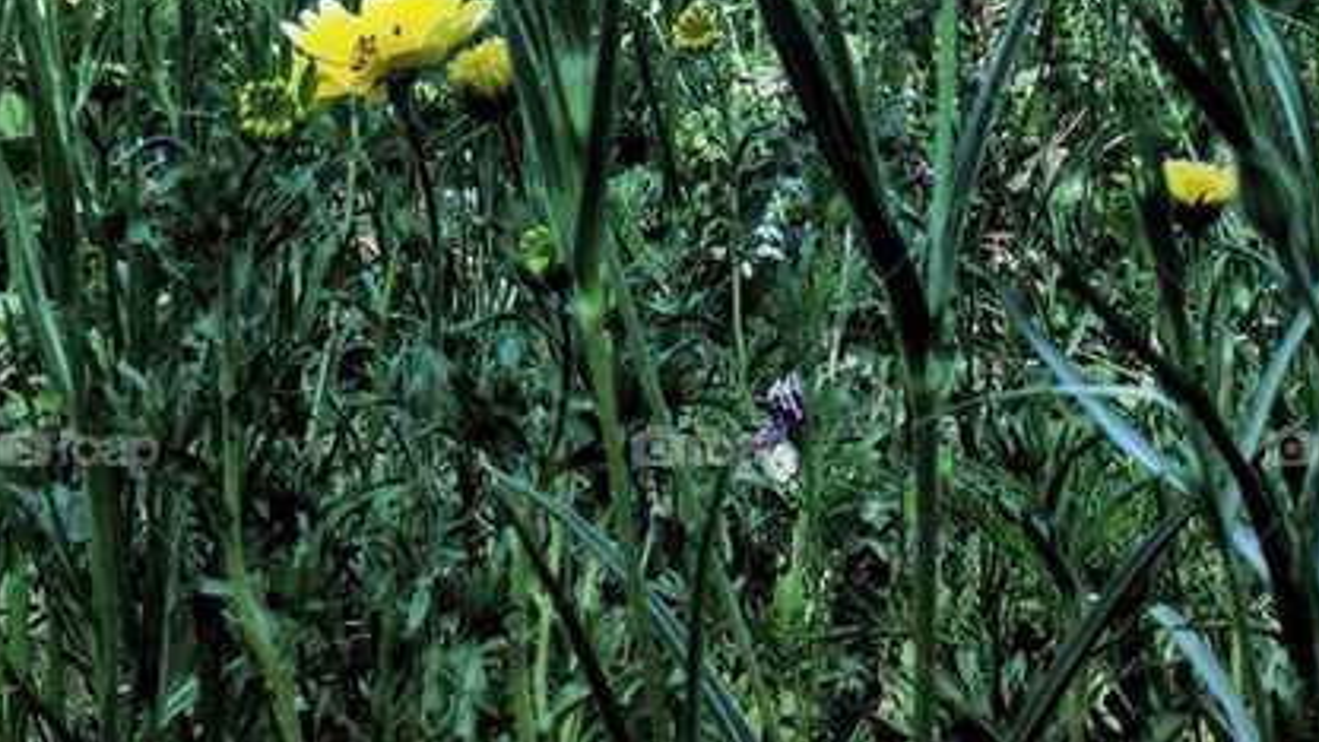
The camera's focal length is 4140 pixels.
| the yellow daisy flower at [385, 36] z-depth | 0.76 m. |
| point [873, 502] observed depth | 0.80 m. |
